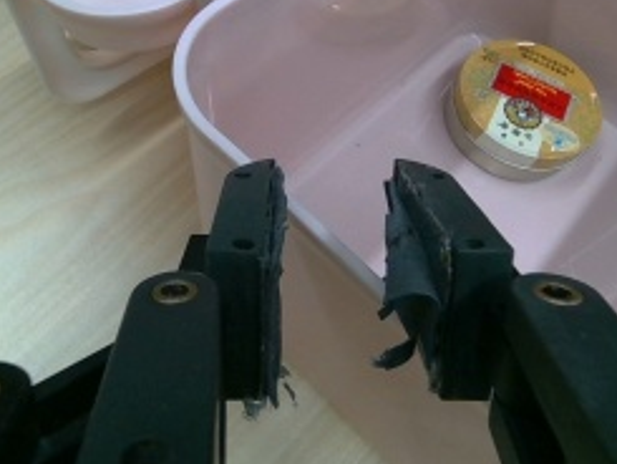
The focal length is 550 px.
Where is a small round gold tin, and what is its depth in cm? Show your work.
Position in the image: (522, 104)
Opposite edges: (469, 57), (572, 160)
Size in the image = sqrt((572 - 469)^2 + (160 - 57)^2) = 146 px
True size ≈ 6.8 cm
Distance = focal length * true size / size in the image = 550 * 6.8 / 146 = 25.6 cm
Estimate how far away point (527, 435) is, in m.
0.068
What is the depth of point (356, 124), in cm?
26.9
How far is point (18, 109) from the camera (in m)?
0.257
